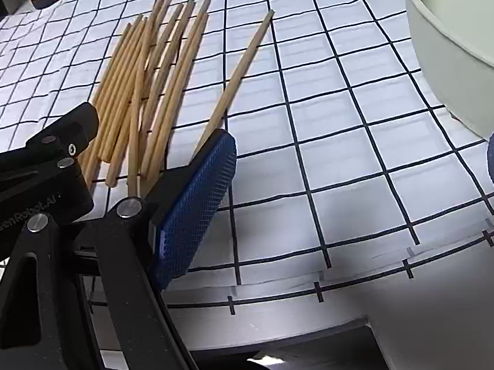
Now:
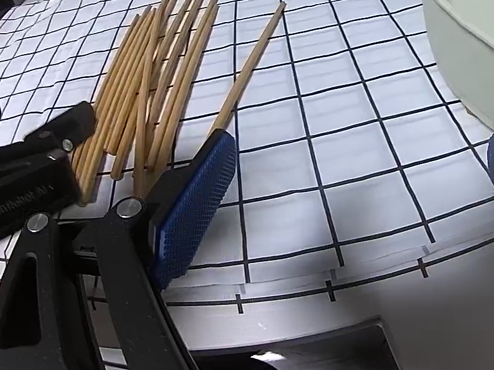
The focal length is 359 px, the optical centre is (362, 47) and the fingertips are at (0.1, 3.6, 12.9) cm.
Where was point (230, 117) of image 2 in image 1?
[221, 124]
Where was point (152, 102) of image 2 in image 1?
[145, 110]
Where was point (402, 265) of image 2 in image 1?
[388, 266]
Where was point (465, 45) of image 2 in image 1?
[446, 53]
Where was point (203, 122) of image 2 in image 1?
[194, 129]
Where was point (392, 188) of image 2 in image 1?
[378, 191]
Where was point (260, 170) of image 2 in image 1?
[249, 176]
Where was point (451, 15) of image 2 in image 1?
[432, 23]
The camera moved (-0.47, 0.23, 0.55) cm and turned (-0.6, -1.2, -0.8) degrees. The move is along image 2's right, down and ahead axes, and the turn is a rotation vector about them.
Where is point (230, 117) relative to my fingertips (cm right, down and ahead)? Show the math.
In image 1: (221, 124)
Lens distortion: too large to triangulate
Depth ≈ 23.8 cm
Right of the camera ≈ -9.3 cm
Down from the camera ≈ 4.9 cm
From the fingertips = (right, down, depth) − fingertips = (-9.3, 4.9, 23.8) − (0.1, 3.6, 12.9) = (-9.4, 1.3, 10.9) cm
Would closing now pinch that exact spot? no
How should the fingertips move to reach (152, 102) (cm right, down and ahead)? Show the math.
In image 1: (145, 110)
Lens distortion: too large to triangulate
Depth ≈ 24.2 cm
Right of the camera ≈ -16.2 cm
Down from the camera ≈ 4.2 cm
From the fingertips = (right, down, depth) − fingertips = (-16.2, 4.2, 24.2) − (0.1, 3.6, 12.9) = (-16.3, 0.6, 11.3) cm
Would closing now pinch that exact spot? no
